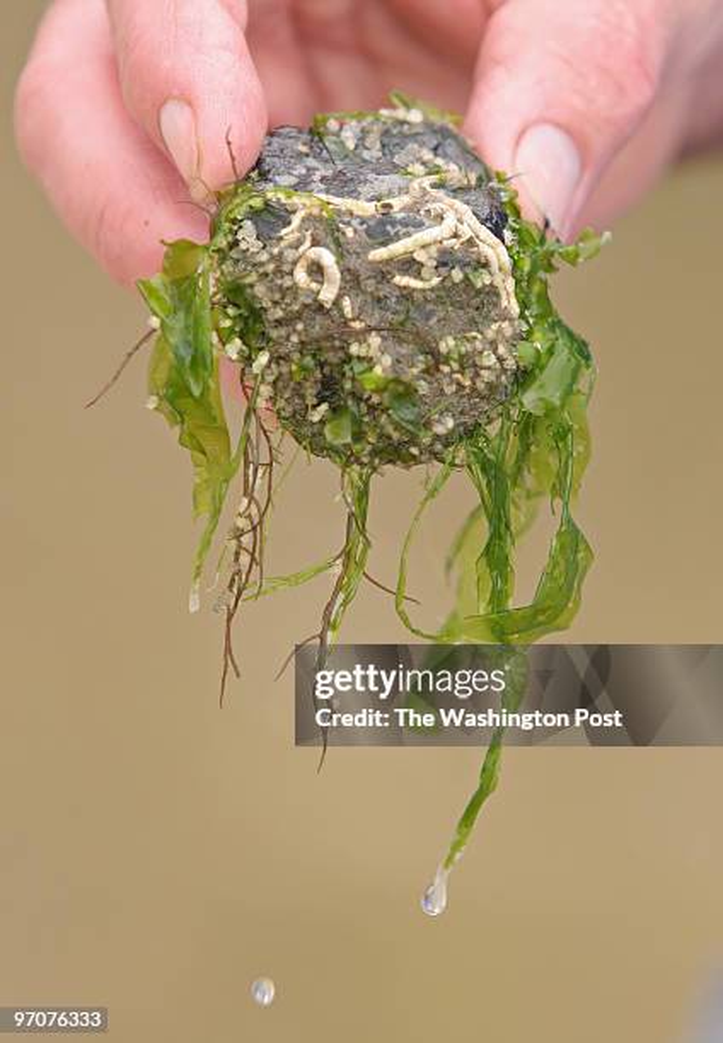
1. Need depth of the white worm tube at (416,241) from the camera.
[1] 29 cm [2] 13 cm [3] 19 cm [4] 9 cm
1
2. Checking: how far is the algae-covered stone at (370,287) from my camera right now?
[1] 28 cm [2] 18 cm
1
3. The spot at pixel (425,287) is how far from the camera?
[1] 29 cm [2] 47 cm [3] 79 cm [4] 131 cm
1
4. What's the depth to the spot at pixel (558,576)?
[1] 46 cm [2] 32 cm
2
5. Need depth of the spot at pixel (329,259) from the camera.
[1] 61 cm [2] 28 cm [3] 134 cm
2
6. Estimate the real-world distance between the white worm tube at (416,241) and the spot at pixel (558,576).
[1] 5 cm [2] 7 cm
2
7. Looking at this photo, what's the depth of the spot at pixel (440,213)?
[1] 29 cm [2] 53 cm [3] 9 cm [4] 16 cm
1
